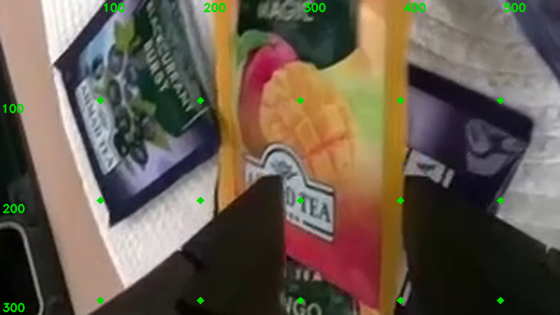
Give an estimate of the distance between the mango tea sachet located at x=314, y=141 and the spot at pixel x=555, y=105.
approximately 1.8 inches
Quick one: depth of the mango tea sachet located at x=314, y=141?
approximately 4.7 inches
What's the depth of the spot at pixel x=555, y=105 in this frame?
approximately 4.0 inches
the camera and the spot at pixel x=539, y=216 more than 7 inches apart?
no
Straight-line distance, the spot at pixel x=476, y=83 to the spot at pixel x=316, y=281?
approximately 2.1 inches
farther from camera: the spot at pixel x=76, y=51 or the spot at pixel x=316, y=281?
the spot at pixel x=76, y=51
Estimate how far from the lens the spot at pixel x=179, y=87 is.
approximately 6.7 inches
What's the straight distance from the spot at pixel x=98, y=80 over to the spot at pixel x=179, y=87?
approximately 1.9 inches
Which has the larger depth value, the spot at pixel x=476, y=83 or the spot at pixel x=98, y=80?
the spot at pixel x=98, y=80
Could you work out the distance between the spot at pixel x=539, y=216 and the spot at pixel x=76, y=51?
approximately 6.6 inches
